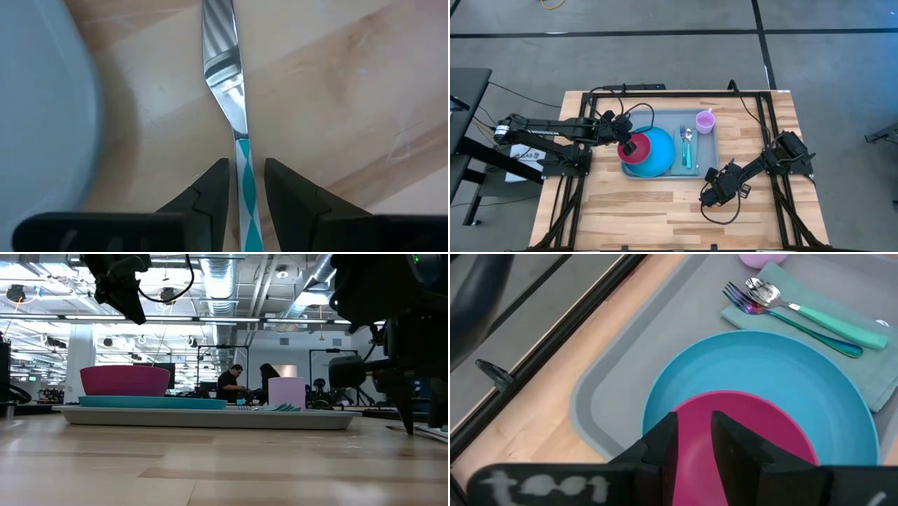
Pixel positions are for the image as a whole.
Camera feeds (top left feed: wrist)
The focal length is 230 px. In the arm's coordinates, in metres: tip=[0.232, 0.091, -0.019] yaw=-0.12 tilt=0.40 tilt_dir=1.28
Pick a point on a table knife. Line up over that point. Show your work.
Table knife: at (228, 77)
Spot straight below the gripper: (246, 166)
Error right in the picture ≈ -0.010 m
Error up in the picture ≈ 0.043 m
Picture right, in the arm's axes = (cos(yaw), sin(yaw)) = (cos(-0.12), sin(-0.12)) = (0.993, -0.120)
Picture up, in the arm's axes = (-sin(yaw), cos(yaw)) = (0.120, 0.993)
Move = error right × picture right + error up × picture up = -0.010 × (0.993, -0.120) + 0.043 × (0.120, 0.993) = (-0.005, 0.044) m
Goal = tip + move = (0.232, 0.091) + (-0.005, 0.044) = (0.227, 0.135) m
Distance to move = √((-0.005)² + 0.044²) = 0.044 m
Already lined up (within 0.02 m)? 0.044 ≥ 0.02, so no
